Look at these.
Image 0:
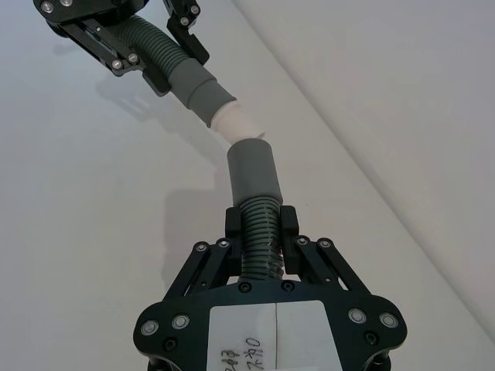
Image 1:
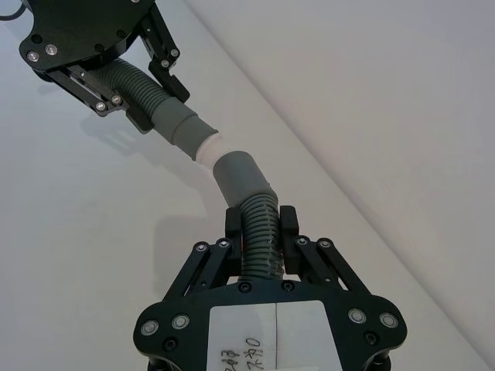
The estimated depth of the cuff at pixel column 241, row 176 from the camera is 17.0 centimetres.
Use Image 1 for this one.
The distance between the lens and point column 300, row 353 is 9.6 centimetres.
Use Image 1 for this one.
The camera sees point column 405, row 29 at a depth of 31.4 centimetres.
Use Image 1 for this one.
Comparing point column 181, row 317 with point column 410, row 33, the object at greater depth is point column 410, row 33.
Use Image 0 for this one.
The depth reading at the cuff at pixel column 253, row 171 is 17.2 centimetres.
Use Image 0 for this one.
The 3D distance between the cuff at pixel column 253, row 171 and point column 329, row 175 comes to 16.9 centimetres.
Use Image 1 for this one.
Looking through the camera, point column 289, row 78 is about 44.2 centimetres away.
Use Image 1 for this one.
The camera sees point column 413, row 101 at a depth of 32.4 centimetres.
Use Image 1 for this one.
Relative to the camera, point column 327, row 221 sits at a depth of 31.5 centimetres.
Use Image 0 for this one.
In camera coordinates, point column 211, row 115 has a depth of 16.3 centimetres.
